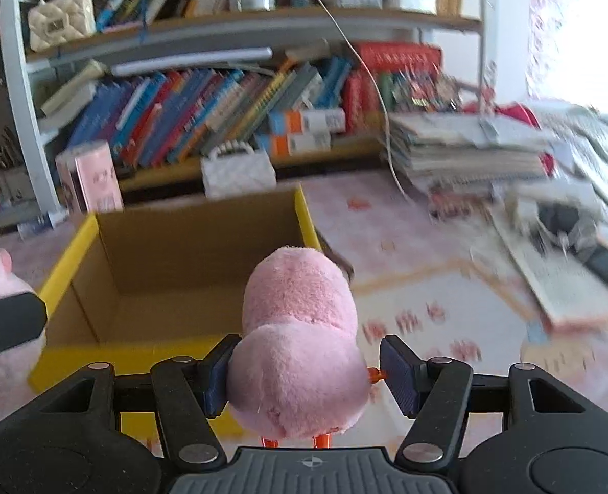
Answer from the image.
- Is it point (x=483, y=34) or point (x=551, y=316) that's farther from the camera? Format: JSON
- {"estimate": "point (x=483, y=34)"}
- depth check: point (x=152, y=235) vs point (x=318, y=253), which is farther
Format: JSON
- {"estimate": "point (x=152, y=235)"}
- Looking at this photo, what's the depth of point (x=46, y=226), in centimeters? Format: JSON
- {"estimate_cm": 60.4}
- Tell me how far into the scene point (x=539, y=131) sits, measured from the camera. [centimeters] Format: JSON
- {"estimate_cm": 59.8}
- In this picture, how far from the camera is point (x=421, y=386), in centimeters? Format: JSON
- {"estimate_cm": 9.0}
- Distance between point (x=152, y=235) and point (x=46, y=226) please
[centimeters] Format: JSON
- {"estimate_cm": 37.6}
